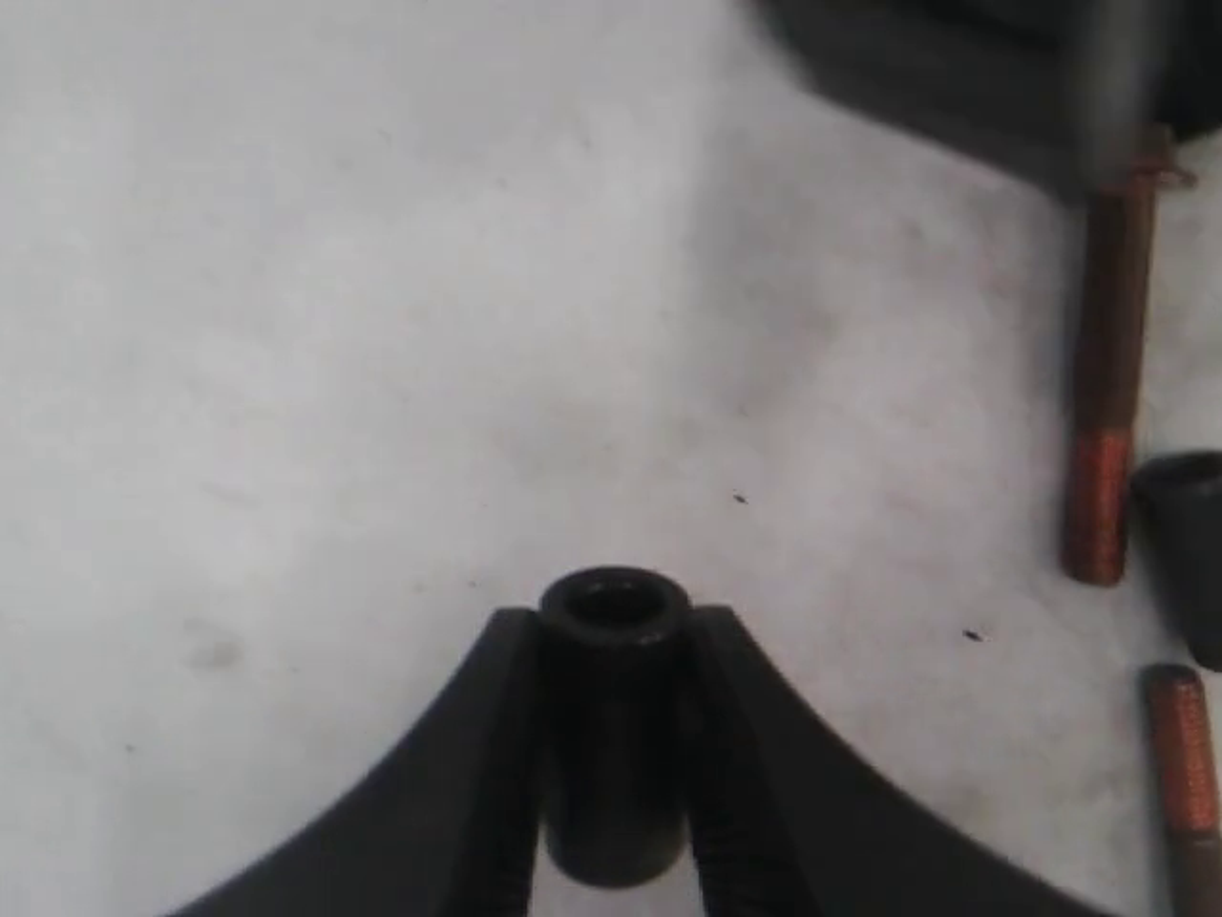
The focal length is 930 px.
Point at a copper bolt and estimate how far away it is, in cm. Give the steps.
Position in the image: (1121, 214)
Edges: (1077, 580), (1145, 138)
Size in pixels = √((1145 - 1077)² + (580 - 138)²) = 447 px
Physical size ≈ 7.4 cm
Depth = focal length · physical size / size in pixels = 930 · 7.4 / 447 = 15.4 cm
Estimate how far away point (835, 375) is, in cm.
16.1
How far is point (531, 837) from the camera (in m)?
0.103
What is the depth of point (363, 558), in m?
0.161
